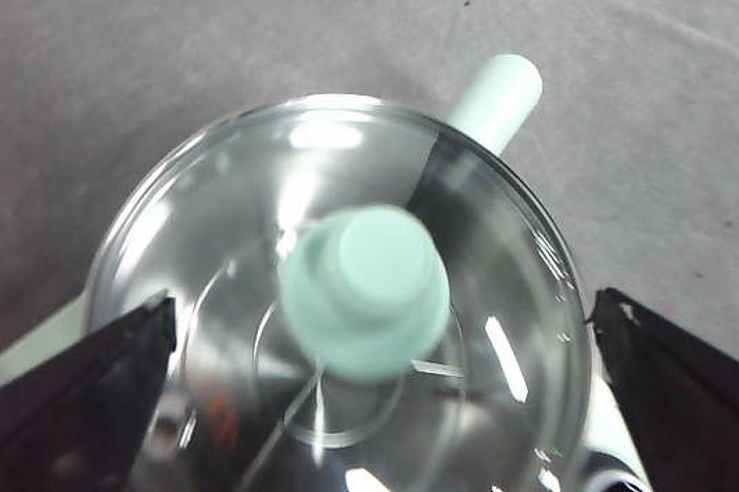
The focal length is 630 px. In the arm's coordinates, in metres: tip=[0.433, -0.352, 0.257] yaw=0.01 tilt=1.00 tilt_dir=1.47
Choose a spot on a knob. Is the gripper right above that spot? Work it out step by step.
Knob: at (365, 291)
Spot straight below the gripper: (342, 429)
Error right in the image ≈ -0.001 m
Error up in the image ≈ 0.019 m
Image right, in the arm's axes = (cos(yaw), sin(yaw)) = (cos(0.01), sin(0.01)) = (1.000, 0.010)
Image up, in the arm's axes = (-sin(yaw), cos(yaw)) = (-0.010, 1.000)
Move = error right × image right + error up × image up = -0.001 × (1.000, 0.010) + 0.019 × (-0.010, 1.000) = (-0.001, 0.019) m
New position = tip + move = (0.433, -0.352) + (-0.001, 0.019) = (0.432, -0.333) m
Distance to move = √((-0.001)² + 0.019²) = 0.019 m
Lined up (within 0.02 m)? 0.019 < 0.02, so yes
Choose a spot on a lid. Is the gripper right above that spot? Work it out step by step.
Lid: at (336, 300)
Spot straight below the gripper: (342, 429)
Error right in the image ≈ -0.008 m
Error up in the image ≈ 0.020 m
Image right, in the arm's axes = (cos(yaw), sin(yaw)) = (cos(0.01), sin(0.01)) = (1.000, 0.010)
Image up, in the arm's axes = (-sin(yaw), cos(yaw)) = (-0.010, 1.000)
Move = error right × image right + error up × image up = -0.008 × (1.000, 0.010) + 0.020 × (-0.010, 1.000) = (-0.008, 0.020) m
New position = tip + move = (0.433, -0.352) + (-0.008, 0.020) = (0.425, -0.332) m
Distance to move = √((-0.008)² + 0.020²) = 0.022 m
Lined up (within 0.02 m)? 0.022 ≥ 0.02, so no
